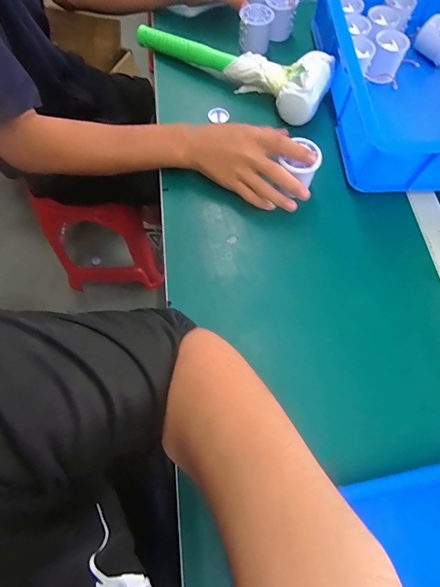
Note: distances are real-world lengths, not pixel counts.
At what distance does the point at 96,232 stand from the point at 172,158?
1025mm

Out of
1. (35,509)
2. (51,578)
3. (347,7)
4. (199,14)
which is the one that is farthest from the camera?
(199,14)

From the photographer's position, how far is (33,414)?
15.8cm

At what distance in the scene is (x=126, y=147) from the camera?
0.442 meters

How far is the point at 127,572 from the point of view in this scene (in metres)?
0.266

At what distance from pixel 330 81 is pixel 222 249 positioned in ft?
1.012

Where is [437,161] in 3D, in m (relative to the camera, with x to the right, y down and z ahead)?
(0.268, -0.162, 0.409)

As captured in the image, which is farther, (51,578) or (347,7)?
(347,7)

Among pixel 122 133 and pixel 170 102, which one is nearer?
pixel 122 133

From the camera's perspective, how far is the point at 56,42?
3.033ft

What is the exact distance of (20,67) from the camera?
422mm

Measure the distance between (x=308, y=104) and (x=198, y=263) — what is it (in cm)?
28.1

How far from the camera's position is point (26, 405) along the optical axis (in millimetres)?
156

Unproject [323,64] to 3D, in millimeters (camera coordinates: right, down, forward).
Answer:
(152, -337, 488)

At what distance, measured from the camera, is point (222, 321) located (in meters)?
0.402

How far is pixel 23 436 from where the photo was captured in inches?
6.06

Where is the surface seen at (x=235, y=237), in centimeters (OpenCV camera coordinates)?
(2.1, -7.5, 44.4)

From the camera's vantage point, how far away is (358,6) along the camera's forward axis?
53.5 cm

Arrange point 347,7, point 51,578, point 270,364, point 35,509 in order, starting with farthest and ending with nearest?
point 347,7
point 270,364
point 51,578
point 35,509

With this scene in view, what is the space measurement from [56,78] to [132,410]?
637mm

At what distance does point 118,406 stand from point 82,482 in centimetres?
5.5

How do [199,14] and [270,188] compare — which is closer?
[270,188]

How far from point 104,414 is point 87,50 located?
1.185 metres
